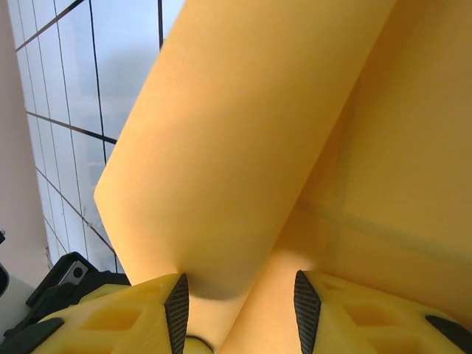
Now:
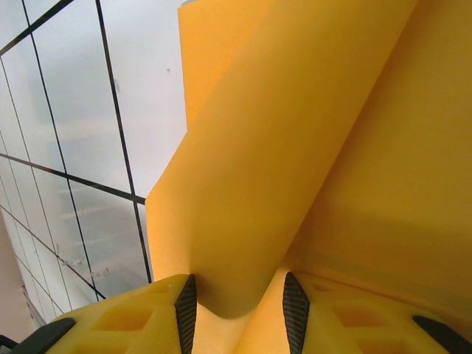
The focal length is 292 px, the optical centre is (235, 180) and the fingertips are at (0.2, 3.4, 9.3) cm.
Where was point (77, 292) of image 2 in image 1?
[97, 255]
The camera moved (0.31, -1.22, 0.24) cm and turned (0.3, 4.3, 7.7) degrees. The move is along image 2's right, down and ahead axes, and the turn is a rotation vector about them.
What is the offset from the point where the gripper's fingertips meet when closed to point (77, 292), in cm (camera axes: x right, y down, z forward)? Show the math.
Same point in image 1: (97, 255)
Lens distortion: small, but the parallax is too slight for a reliable depth
Depth ≈ 29.0 cm
Right of the camera ≈ -15.9 cm
Down from the camera ≈ 11.3 cm
From the fingertips = (right, down, depth) - fingertips = (-15.9, 11.3, 29.0) - (0.2, 3.4, 9.3) = (-16.1, 7.9, 19.7) cm
Is that point where the fingertips would close? no
